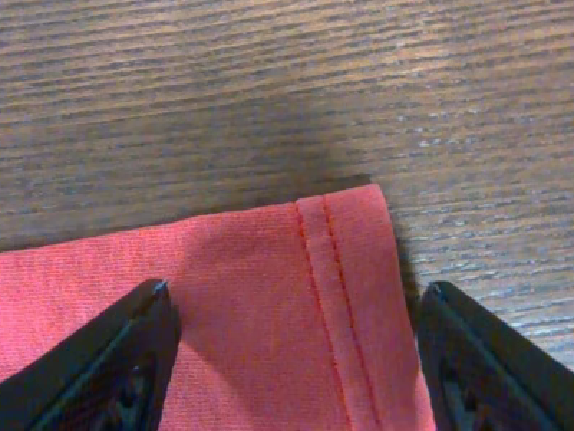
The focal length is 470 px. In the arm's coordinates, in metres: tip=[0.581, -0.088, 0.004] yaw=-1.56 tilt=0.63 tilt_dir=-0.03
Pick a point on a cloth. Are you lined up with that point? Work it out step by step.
Cloth: pixel (297, 358)
Going straight down, the gripper lands at: (294, 337)
Error right in the picture ≈ 0.001 m
Error up in the picture ≈ -0.004 m
Picture right, in the arm's axes = (cos(yaw), sin(yaw)) = (cos(-1.56), sin(-1.56)) = (0.011, -1.000)
Picture up, in the arm's axes = (-sin(yaw), cos(yaw)) = (1.000, 0.011)
Move = error right × picture right + error up × picture up = 0.001 × (0.011, -1.000) + (-0.004) × (1.000, 0.011) = (-0.004, -0.001) m
Goal = tip + move = (0.581, -0.088) + (-0.004, -0.001) = (0.577, -0.089) m
Length of the move = √((-0.004)² + (-0.001)²) = 0.004 m
Lined up (within 0.02 m)? 0.004 < 0.02, so yes
